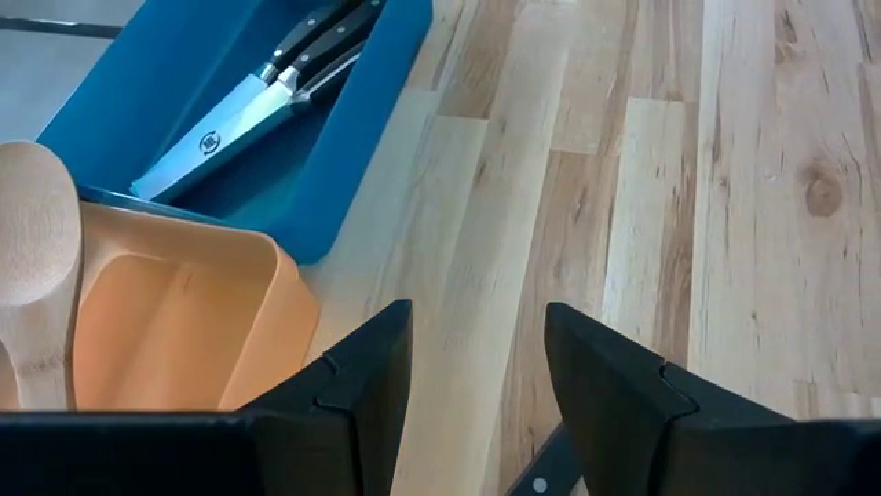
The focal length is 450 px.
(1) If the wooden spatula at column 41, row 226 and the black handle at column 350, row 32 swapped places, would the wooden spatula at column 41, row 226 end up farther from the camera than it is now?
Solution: Yes
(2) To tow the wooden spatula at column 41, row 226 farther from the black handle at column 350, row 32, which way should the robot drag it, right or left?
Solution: Left
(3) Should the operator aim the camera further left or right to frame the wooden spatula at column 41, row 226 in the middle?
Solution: Left
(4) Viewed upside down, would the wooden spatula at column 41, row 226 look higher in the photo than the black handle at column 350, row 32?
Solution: Yes
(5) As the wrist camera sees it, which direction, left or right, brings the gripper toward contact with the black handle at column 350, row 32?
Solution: Left
